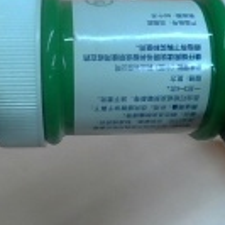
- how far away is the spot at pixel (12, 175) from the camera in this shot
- 16.5 centimeters.
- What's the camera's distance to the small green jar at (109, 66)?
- 7.9 centimeters.
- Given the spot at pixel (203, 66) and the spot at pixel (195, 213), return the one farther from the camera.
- The spot at pixel (195, 213).
